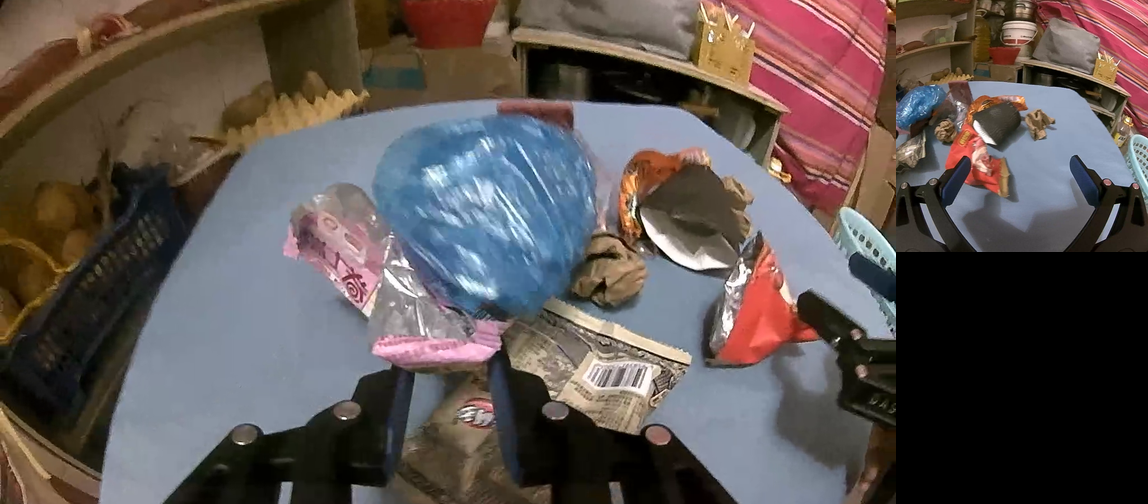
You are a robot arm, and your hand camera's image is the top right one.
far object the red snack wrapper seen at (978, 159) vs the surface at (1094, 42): The surface at (1094, 42)
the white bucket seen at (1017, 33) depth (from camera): 0.74 m
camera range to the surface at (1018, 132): 0.24 m
